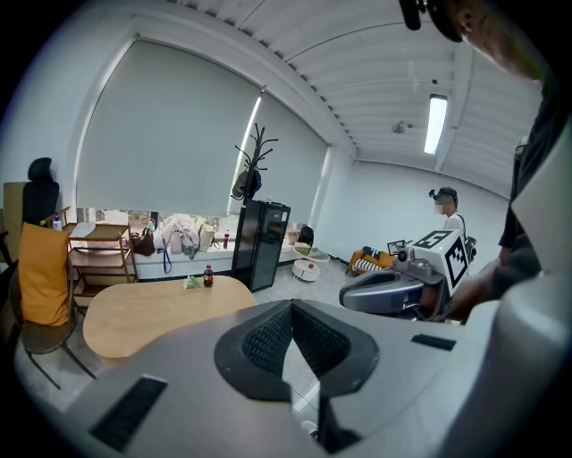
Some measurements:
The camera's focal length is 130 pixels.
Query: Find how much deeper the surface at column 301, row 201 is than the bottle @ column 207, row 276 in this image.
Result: 168cm.
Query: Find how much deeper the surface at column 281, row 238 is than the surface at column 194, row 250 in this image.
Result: 34cm.
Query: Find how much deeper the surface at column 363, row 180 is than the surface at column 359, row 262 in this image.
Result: 50cm.
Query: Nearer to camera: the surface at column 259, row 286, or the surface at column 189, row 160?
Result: The surface at column 189, row 160.
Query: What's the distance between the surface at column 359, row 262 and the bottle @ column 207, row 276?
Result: 260cm.
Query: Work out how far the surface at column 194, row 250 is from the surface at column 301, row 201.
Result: 188cm.
